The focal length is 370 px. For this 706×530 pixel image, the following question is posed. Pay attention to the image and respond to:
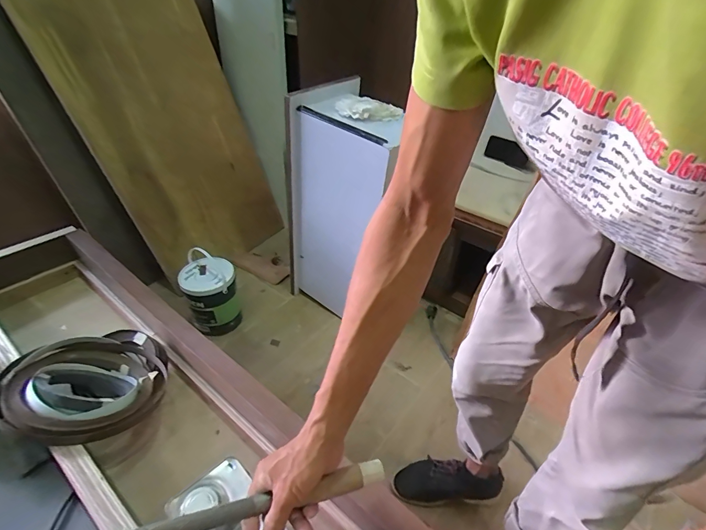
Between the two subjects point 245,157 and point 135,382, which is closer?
point 135,382

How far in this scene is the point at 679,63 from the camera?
0.15 m

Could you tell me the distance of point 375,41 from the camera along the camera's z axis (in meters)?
1.30

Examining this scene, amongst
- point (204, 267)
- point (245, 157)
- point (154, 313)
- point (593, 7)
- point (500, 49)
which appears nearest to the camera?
point (593, 7)

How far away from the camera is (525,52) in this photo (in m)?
0.22

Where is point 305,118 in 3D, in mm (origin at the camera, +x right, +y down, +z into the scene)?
(-127, -397, 1006)

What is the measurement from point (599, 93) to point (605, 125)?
0.061ft

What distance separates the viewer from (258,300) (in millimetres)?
1401

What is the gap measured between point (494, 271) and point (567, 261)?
11.9cm

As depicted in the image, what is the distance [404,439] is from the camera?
1.01 metres

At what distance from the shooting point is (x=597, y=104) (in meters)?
0.20

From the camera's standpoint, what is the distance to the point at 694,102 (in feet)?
0.49

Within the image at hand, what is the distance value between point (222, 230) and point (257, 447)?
0.96 m

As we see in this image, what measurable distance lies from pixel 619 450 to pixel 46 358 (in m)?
0.98

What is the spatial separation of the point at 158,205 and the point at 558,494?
1202 millimetres

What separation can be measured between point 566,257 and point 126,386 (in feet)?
2.93

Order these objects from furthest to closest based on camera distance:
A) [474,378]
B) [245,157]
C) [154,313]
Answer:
1. [245,157]
2. [154,313]
3. [474,378]

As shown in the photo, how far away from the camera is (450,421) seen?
106.7 cm

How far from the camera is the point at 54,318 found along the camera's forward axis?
990 millimetres

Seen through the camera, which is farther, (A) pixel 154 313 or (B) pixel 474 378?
(A) pixel 154 313

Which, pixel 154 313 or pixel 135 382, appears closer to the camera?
pixel 135 382

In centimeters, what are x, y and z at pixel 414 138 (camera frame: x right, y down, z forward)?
(5.1, -10.4, 30.4)

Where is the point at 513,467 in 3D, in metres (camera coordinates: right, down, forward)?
(0.442, 0.555, 0.986)
